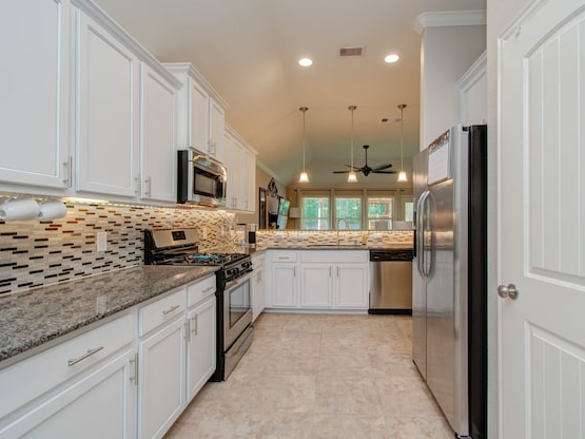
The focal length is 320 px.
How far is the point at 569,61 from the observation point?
39.0 inches

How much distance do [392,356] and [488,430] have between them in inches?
51.6

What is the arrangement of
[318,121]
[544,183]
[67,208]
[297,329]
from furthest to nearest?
1. [318,121]
2. [297,329]
3. [67,208]
4. [544,183]

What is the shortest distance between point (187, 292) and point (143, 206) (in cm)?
73

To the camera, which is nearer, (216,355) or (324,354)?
(216,355)

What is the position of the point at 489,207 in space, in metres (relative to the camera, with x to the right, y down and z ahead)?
(0.99, -0.06, 1.55)

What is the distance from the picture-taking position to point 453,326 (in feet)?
5.81

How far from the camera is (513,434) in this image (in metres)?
1.30

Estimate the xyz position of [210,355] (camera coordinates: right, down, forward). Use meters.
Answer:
(-0.59, 0.98, 2.34)

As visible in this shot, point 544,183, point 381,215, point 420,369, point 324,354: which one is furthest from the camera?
point 381,215

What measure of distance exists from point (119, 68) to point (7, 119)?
0.77m

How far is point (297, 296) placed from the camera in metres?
4.35

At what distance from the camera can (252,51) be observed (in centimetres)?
319

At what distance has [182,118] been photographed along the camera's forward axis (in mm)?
2480

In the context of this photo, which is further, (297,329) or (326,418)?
(297,329)

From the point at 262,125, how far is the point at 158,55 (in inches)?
98.6

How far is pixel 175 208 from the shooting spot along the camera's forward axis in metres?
2.92

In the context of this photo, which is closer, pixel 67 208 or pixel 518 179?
pixel 518 179

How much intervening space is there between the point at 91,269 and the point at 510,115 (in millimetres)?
2397

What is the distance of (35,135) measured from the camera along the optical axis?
1.28m

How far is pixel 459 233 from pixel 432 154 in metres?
0.63

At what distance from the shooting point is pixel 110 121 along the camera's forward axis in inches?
67.4

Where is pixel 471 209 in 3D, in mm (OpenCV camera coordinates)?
(989, -55, 1708)
